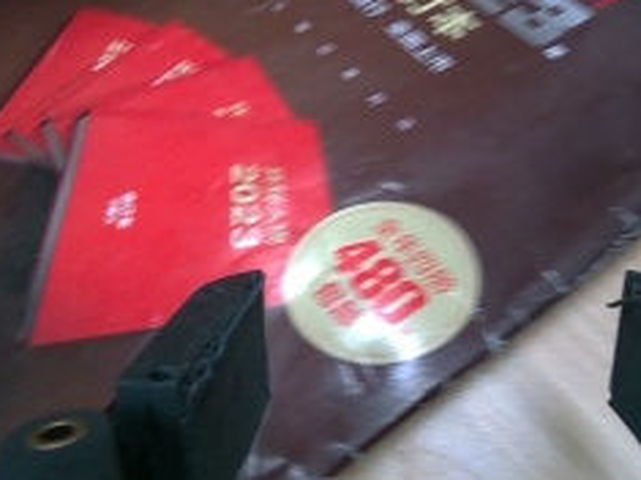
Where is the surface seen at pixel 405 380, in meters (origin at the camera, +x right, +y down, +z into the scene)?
(0.018, 0.029, 0.120)

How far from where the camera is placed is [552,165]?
0.146m

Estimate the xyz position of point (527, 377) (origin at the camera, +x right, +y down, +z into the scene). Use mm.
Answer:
(45, 30, 122)

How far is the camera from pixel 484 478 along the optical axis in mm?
113

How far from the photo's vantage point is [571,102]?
0.513 feet

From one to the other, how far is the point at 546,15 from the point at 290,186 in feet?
0.316

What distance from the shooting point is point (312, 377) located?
0.406 feet

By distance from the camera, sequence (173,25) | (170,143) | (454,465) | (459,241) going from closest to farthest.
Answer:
(454,465) < (459,241) < (170,143) < (173,25)

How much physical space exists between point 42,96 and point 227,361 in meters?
0.136

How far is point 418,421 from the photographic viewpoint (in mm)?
121

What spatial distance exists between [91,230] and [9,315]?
0.026 meters

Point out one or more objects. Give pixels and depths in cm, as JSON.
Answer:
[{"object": "magazine", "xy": [222, 151], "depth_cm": 16.2}]

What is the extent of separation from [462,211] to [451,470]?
0.060 meters

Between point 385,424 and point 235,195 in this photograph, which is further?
point 235,195

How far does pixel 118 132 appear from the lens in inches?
6.70

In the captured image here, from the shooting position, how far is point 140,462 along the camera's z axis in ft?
0.221

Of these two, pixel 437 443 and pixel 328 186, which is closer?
pixel 437 443

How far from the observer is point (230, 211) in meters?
0.150
